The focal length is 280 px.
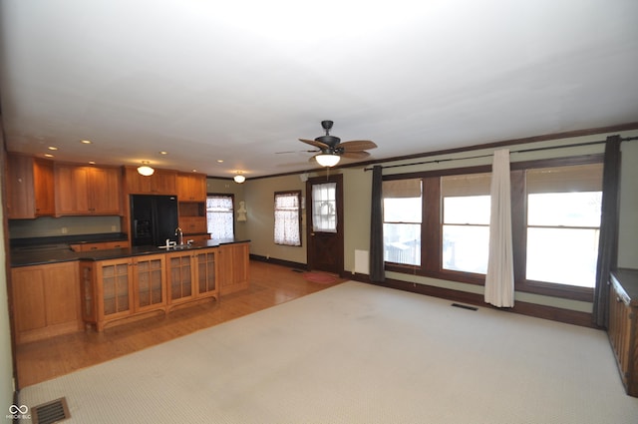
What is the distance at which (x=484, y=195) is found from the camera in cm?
443

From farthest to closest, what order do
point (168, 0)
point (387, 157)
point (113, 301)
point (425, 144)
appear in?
point (387, 157), point (425, 144), point (113, 301), point (168, 0)

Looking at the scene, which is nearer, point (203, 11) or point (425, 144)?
point (203, 11)

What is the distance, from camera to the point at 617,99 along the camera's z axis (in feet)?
8.50

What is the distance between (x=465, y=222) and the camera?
4652mm

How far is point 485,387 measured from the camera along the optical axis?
244 centimetres

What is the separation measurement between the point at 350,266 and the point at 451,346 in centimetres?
308

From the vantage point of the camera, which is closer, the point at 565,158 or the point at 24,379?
the point at 24,379

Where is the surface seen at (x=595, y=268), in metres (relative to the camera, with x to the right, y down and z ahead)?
(3.56, 0.73, 3.57)

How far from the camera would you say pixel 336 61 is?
73.3 inches

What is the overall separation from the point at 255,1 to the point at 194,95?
1347 millimetres

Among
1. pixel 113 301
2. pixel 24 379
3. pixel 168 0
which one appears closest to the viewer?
pixel 168 0

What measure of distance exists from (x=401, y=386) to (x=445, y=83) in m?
2.61

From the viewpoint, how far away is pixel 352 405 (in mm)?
2230

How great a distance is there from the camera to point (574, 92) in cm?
243

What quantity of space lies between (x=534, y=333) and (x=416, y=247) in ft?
6.98

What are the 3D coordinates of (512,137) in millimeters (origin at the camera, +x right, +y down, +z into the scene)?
(2776, -1071, 3963)

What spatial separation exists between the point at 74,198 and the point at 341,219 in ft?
18.0

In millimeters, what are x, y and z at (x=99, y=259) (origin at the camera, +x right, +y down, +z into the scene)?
(-2803, 610, 3529)

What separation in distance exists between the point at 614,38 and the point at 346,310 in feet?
12.8

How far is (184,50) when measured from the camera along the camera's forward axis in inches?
67.8

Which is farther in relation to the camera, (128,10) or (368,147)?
(368,147)

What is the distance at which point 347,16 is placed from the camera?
56.1 inches
